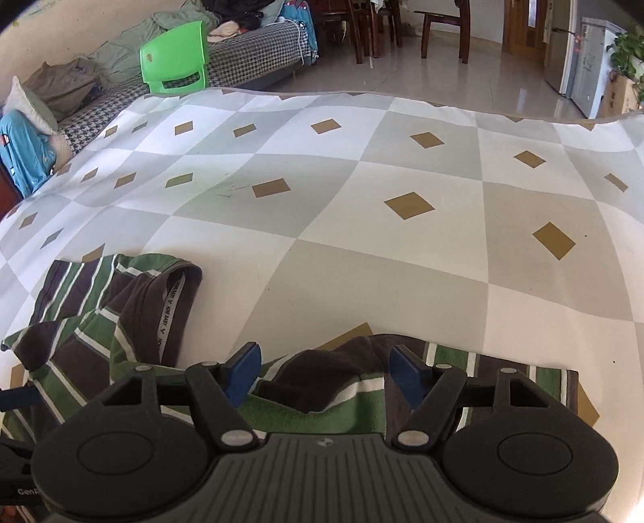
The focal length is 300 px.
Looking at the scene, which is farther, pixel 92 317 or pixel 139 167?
pixel 139 167

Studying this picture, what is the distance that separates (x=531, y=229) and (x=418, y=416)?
11.64 inches

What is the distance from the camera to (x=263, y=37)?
1120 millimetres

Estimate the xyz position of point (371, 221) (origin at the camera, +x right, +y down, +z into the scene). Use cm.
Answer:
(4.6, -5.6, 28.6)

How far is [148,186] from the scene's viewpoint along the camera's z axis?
417 millimetres

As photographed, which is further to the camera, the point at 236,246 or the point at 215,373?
the point at 236,246

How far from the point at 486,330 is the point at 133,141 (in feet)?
2.521

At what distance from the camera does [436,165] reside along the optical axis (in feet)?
1.192

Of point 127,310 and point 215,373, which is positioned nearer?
point 215,373

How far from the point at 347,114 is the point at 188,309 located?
0.436 meters

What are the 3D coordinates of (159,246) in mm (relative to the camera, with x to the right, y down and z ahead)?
(-178, -36, 289)

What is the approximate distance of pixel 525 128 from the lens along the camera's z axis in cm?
41.6

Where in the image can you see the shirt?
(120, 342)

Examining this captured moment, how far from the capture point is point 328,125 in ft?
1.517

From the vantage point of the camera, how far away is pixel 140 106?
68.4 cm

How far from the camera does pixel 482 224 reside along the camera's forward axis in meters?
0.274

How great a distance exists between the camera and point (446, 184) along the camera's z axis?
1.087ft

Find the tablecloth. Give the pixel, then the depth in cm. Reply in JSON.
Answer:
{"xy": [362, 241], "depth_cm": 26.2}

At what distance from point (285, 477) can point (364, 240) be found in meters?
0.233
